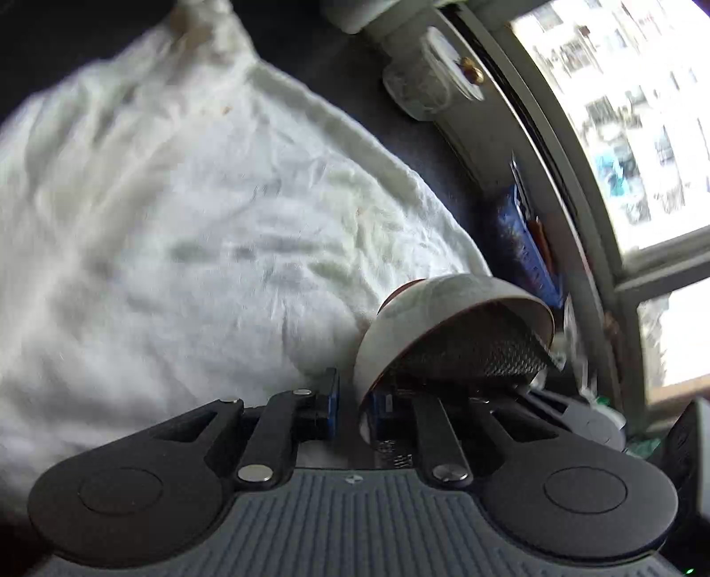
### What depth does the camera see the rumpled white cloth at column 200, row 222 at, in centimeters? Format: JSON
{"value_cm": 13.4}

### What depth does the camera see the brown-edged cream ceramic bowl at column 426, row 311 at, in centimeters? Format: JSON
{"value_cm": 11.9}

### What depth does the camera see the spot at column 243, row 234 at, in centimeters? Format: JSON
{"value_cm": 15.0}

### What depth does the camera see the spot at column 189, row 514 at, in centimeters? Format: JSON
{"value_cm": 4.4}

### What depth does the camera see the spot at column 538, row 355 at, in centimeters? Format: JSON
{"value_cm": 13.9}

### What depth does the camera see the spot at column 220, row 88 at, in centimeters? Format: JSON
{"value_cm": 14.5}

